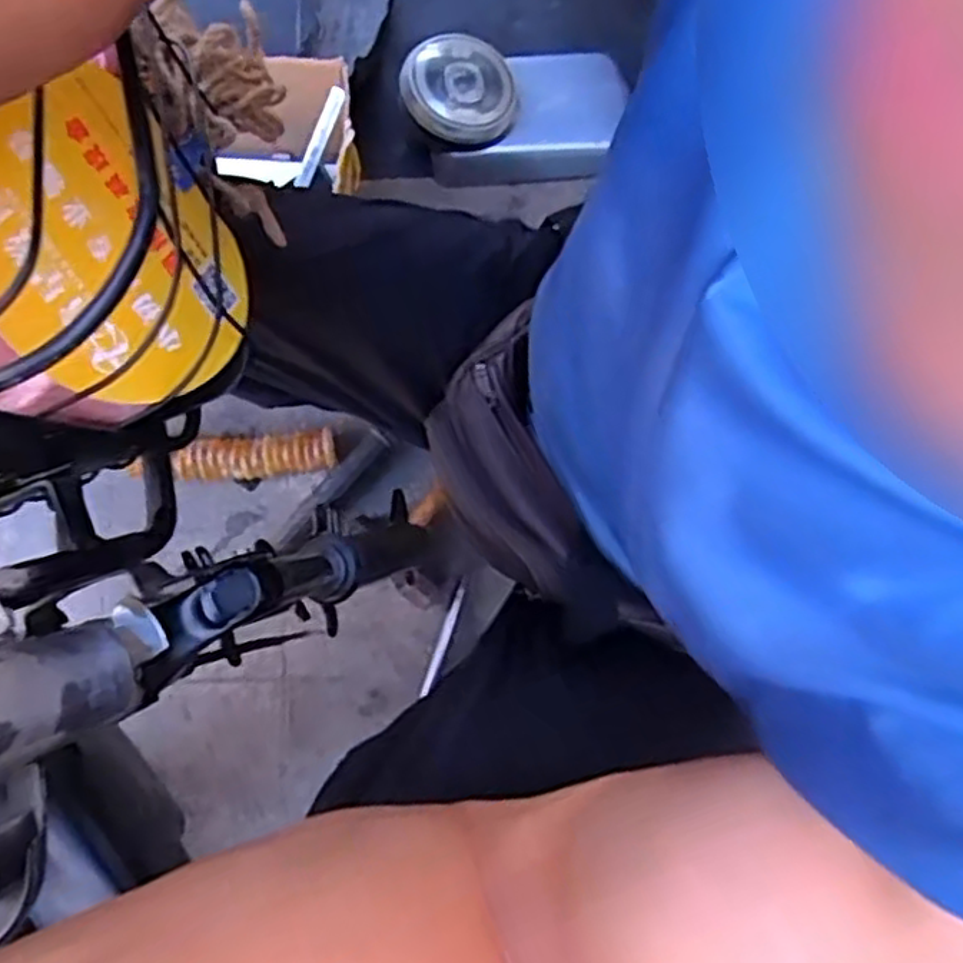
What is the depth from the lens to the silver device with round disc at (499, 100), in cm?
111.6
